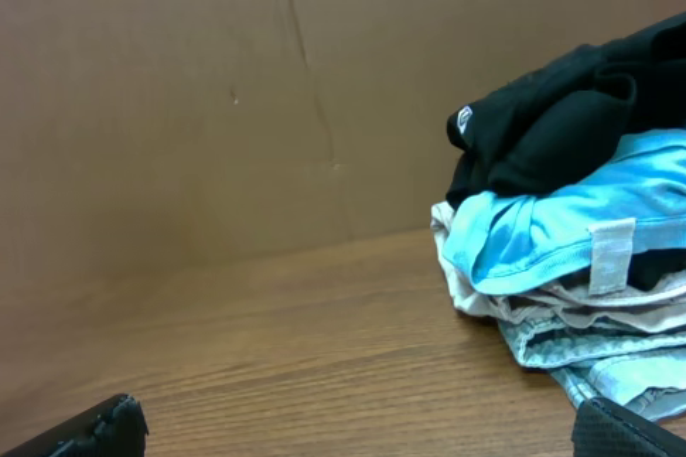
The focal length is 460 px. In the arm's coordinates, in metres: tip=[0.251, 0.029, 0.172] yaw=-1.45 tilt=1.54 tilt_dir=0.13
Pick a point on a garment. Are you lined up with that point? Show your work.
Garment: at (536, 133)
Spot straight below the gripper: below the image
Offset right in the image: about 0.117 m
Offset up in the image: about 0.242 m
Image right, in the arm's axes = (cos(yaw), sin(yaw)) = (cos(-1.45), sin(-1.45)) = (0.121, -0.993)
Image up, in the arm's axes = (-sin(yaw), cos(yaw)) = (0.993, 0.121)
Move = offset right * image right + offset up * image up = 0.117 * (0.121, -0.993) + 0.242 * (0.993, 0.121) = (0.254, -0.087) m
Goal = tip + move = (0.251, 0.029) + (0.254, -0.087) = (0.505, -0.058) m
Distance to move = sqrt(0.254^2 + (-0.087)^2) = 0.268 m
Lined up (within 0.02 m)? 0.268 >= 0.02, so no
